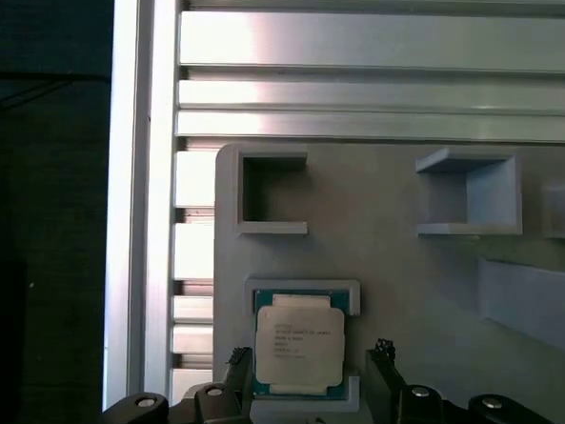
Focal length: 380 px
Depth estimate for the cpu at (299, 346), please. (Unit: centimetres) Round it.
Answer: Estimated at 18 cm.
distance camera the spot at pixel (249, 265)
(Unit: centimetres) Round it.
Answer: The camera is 20 cm from the spot at pixel (249, 265).
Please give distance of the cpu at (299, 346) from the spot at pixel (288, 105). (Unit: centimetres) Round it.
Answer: It comes to 13 cm.
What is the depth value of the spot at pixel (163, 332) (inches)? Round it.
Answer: It's about 8 in away.
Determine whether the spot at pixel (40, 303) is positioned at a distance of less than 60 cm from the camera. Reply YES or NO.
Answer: NO
